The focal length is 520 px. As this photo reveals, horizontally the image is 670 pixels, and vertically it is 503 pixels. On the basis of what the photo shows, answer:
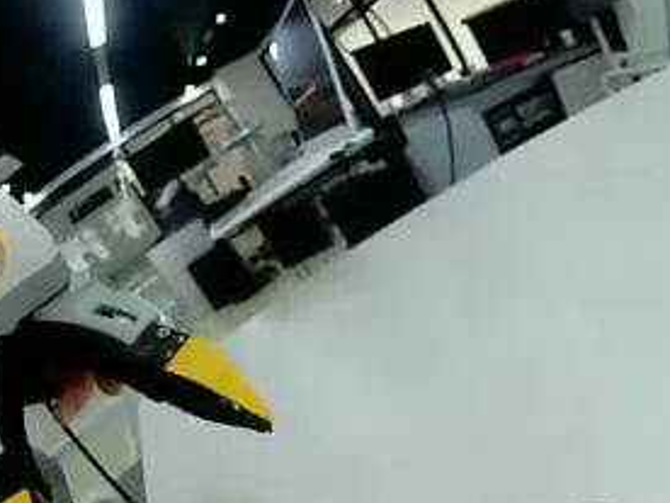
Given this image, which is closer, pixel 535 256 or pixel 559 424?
pixel 559 424

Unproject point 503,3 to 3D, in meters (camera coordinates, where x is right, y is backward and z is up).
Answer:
(1.004, -2.814, 1.589)

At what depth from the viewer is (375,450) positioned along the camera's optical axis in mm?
260

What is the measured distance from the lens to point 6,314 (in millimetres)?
197

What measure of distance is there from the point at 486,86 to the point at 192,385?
203.8 cm

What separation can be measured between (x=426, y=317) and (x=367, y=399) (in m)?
0.09

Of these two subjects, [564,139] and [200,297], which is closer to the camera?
[564,139]

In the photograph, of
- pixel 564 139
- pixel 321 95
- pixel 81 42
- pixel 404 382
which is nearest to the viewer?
pixel 404 382

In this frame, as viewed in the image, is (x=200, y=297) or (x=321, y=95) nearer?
(x=321, y=95)

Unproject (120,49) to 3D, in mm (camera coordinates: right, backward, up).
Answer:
(-1670, -3660, 1697)

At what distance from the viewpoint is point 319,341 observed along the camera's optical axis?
433mm

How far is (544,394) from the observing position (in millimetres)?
233

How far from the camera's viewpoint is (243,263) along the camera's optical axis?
10.905 feet

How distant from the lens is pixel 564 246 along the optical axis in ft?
1.21

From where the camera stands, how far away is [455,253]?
46.2cm

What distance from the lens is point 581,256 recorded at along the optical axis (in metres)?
0.34

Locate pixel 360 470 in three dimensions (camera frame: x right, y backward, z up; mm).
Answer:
(13, -251, -114)

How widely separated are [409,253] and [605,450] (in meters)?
0.36

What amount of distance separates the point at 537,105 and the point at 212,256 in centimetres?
216.1

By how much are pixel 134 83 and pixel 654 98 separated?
4.42 m

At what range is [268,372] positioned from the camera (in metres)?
0.43

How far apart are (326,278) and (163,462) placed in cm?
28.7

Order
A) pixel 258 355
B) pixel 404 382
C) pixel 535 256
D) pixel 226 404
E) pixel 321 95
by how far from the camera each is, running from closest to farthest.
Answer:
pixel 226 404 < pixel 404 382 < pixel 535 256 < pixel 258 355 < pixel 321 95
